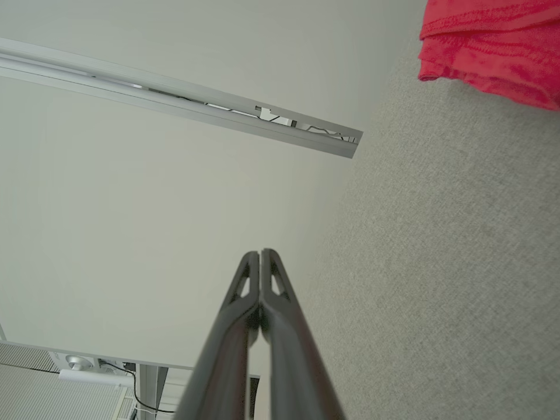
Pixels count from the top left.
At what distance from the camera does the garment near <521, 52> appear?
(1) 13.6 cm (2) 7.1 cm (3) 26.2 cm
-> 1
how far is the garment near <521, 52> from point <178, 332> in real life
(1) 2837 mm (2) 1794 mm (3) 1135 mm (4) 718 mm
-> 3
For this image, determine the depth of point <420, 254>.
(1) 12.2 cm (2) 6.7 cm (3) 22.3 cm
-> 3
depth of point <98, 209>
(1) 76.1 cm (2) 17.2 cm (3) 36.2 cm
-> 1
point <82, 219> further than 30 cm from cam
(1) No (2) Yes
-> 2
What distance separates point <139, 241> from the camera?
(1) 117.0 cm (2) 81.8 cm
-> 2
